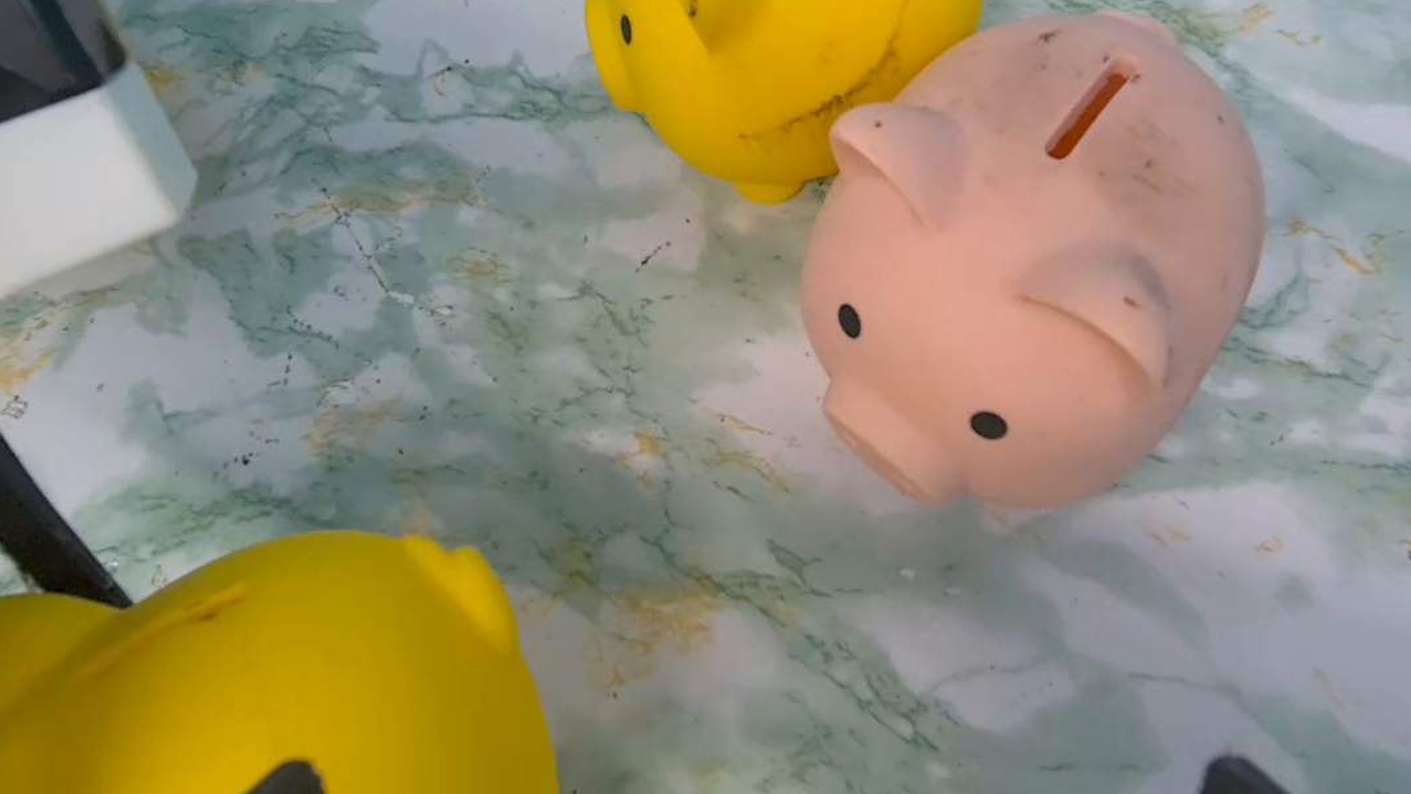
Operator: What's the distance from my viewpoint to the pink pig at (1035,238) in millimeters? Just the number.
Robot: 177
Operator: How wide should I open the fingers to get around the pink pig at (1035,238) in millimeters? Just the number.
Robot: 97
